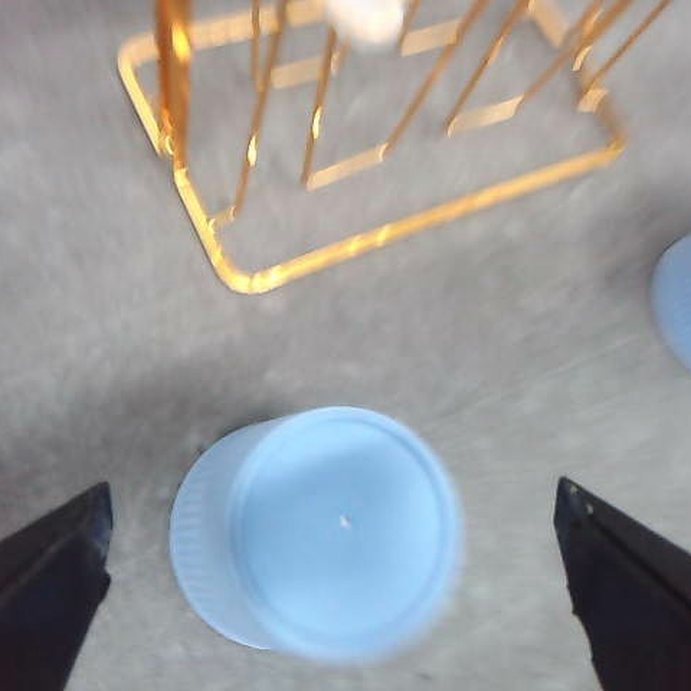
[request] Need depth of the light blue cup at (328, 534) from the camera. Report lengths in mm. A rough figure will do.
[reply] 155 mm
